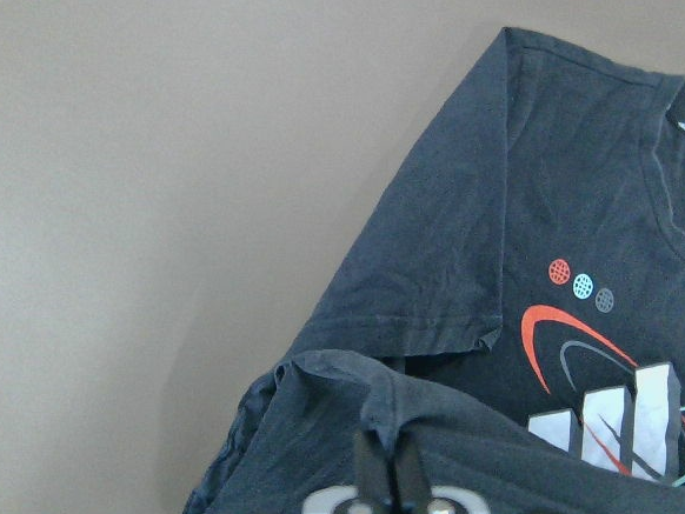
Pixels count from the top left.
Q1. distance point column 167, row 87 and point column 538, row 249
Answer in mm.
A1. 224 millimeters

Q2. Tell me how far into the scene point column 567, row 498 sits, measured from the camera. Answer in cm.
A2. 16.3 centimeters

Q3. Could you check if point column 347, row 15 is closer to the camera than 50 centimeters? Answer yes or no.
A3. yes

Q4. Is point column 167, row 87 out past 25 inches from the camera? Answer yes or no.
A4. no

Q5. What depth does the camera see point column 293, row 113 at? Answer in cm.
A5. 28.5 centimeters

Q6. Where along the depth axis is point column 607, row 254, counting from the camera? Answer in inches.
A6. 13.7 inches

